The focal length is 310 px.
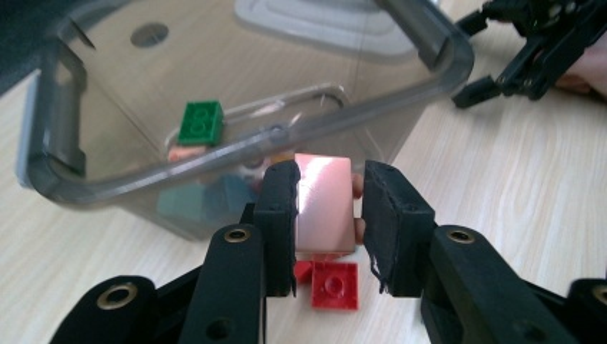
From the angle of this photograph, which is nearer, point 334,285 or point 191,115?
point 334,285

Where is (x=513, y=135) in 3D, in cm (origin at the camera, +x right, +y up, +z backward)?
(20.0, 3.5, -29.5)

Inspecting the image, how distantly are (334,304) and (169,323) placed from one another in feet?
0.553

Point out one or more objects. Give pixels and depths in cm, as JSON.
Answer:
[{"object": "pale red brick", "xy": [325, 205], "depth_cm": 10.4}, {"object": "green brick", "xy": [201, 121], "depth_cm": 28.8}]

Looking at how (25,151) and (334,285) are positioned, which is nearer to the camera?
(25,151)

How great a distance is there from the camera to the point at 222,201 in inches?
7.89

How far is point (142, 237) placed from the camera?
263mm

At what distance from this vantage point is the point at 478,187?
0.270 meters

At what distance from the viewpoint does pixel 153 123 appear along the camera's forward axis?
11.54 inches

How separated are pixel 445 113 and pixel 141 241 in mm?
308

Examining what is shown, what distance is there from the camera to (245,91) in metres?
0.339

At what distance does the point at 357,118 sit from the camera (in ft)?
0.493

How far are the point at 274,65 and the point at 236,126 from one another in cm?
9.5

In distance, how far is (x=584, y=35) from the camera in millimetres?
240

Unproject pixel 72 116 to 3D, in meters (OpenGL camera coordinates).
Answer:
(-0.135, 0.033, -0.181)

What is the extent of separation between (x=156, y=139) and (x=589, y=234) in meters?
0.381

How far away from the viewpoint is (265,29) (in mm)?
387

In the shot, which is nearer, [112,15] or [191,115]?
[112,15]
